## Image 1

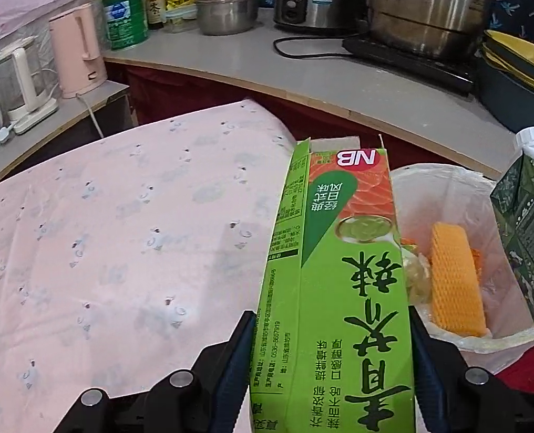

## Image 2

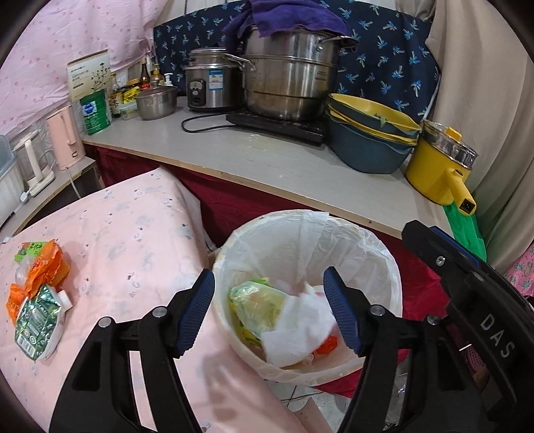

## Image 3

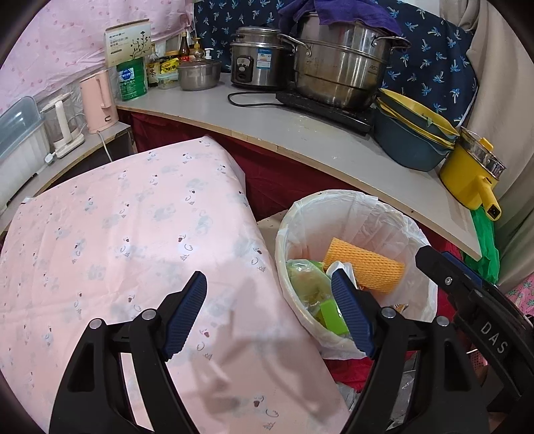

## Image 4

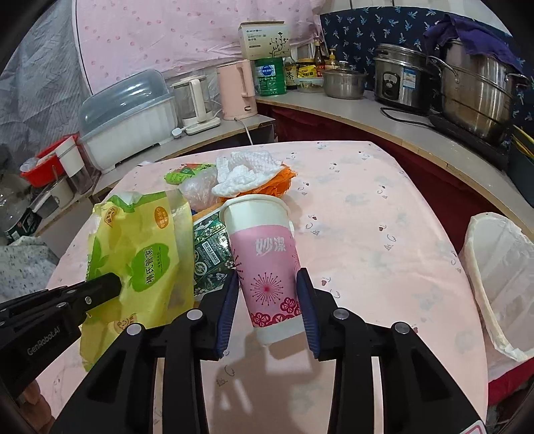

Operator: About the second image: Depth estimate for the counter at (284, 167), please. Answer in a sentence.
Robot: That's 0.402 metres.
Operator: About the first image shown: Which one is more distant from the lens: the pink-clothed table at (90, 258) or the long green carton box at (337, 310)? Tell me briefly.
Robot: Probably the pink-clothed table.
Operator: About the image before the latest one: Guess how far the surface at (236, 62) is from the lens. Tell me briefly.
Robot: Looks like 0.582 metres.
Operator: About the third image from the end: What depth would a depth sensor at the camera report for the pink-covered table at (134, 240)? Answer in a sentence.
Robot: I'd estimate 0.274 metres.
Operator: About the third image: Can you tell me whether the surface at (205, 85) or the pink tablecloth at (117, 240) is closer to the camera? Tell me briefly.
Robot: The pink tablecloth at (117, 240).
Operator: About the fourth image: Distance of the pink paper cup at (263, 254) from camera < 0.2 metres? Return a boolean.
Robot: true
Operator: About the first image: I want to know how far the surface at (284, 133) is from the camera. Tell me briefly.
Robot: About 0.466 metres from the camera.
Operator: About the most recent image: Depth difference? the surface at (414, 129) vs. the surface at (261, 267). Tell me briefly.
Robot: Close to 0.284 metres.
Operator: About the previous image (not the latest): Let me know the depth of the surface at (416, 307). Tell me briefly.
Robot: Roughly 0.213 metres from the viewpoint.
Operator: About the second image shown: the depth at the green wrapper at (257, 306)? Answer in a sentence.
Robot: The green wrapper at (257, 306) sits about 0.253 metres away.
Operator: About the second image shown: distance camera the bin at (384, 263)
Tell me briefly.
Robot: Somewhere near 0.246 metres.
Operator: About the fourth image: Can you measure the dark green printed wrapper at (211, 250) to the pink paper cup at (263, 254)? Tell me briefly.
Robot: About 0.082 metres, straight-line.
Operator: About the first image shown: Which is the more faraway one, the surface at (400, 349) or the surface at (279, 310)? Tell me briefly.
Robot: Probably the surface at (279, 310).
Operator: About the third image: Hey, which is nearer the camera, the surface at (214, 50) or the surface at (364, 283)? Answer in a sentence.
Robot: The surface at (364, 283) is closer to the camera.
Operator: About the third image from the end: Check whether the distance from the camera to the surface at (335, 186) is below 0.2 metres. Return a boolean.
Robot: false
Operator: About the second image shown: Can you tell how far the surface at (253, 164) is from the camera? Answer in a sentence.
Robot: I'd say 0.401 metres.
